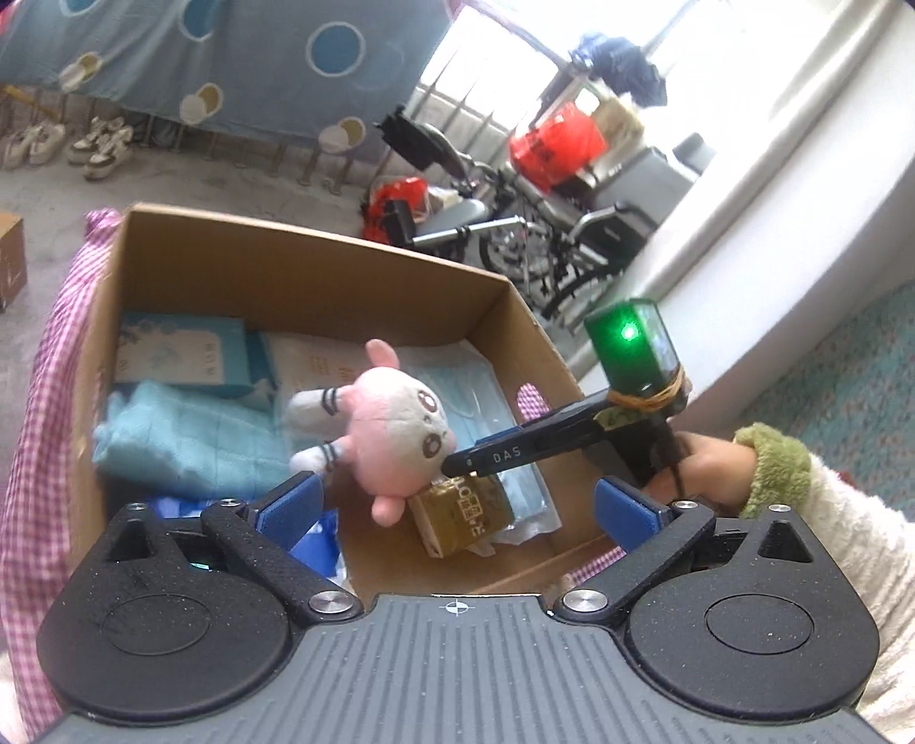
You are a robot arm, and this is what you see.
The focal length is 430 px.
Which is at a greater distance from the camera, the small gold packet or the folded teal towel? The small gold packet.
Which sits further from the lens, the cardboard box or the green cuff? The cardboard box.
What's the small gold packet's width? No need to be exact. 5 centimetres.
depth from camera for the teal carton
No need to be exact. 27 centimetres.
Next, the distance between the teal carton at (176,355) and the folded teal towel at (171,434). No need to be exact. 8 centimetres.
